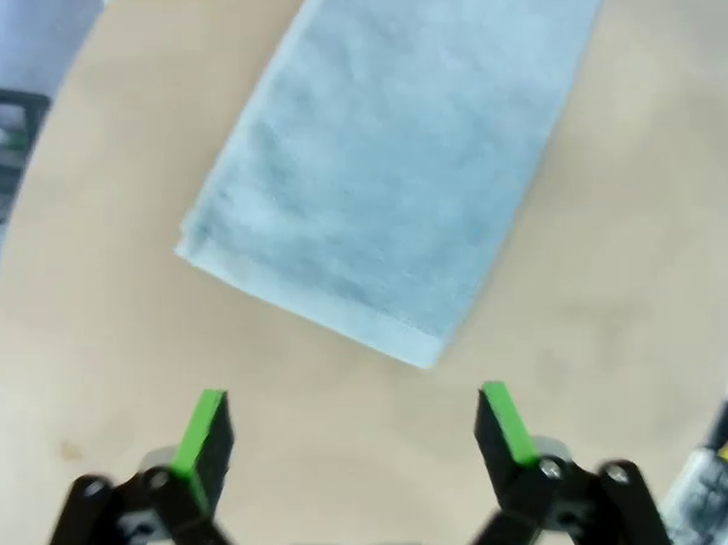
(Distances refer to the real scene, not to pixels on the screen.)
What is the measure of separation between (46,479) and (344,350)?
26.1 centimetres

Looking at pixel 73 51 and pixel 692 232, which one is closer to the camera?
pixel 692 232

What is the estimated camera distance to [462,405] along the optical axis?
27.4 centimetres

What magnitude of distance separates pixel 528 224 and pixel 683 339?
0.176m

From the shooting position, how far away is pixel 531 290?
0.268 metres

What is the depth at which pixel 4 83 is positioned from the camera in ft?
3.111

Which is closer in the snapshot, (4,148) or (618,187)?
(618,187)

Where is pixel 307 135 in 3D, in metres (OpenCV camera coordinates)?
(-0.032, -0.078, 0.243)

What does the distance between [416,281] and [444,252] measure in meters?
0.023

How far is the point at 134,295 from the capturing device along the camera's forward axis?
24.5 cm

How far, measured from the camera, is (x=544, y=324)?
0.892 feet

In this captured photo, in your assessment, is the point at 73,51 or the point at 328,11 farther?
the point at 73,51

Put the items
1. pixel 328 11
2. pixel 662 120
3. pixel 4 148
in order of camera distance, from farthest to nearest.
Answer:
1. pixel 4 148
2. pixel 662 120
3. pixel 328 11

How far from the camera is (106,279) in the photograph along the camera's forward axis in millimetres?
243

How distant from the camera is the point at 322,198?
0.248 metres

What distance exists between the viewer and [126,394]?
0.828 feet

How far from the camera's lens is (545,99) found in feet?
0.826

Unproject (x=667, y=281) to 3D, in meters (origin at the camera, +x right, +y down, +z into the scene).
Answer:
(0.228, 0.006, 0.279)

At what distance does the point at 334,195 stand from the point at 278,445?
16.0 centimetres

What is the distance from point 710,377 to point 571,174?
23.3 cm

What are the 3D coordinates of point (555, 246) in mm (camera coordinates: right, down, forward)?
(122, -16, 266)

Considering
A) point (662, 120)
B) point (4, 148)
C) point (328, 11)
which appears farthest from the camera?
point (4, 148)

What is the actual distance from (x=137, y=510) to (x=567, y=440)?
295mm
